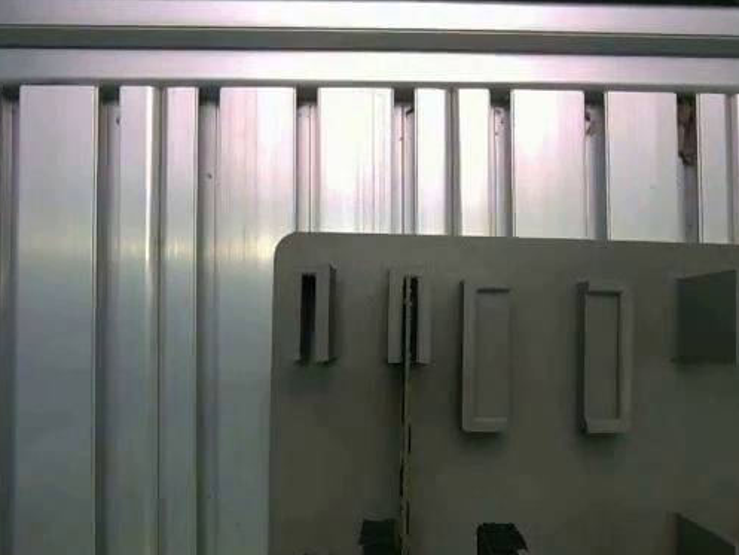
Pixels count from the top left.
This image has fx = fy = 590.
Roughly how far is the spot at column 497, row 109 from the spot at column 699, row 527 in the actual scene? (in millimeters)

Around 181mm.

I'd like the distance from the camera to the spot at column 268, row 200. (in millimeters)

Around 243mm.

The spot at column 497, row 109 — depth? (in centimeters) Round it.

Around 25cm.

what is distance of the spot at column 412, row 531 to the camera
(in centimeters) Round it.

Around 22cm.

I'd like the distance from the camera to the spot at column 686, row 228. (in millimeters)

Around 243mm.

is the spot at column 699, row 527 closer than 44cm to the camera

Yes.

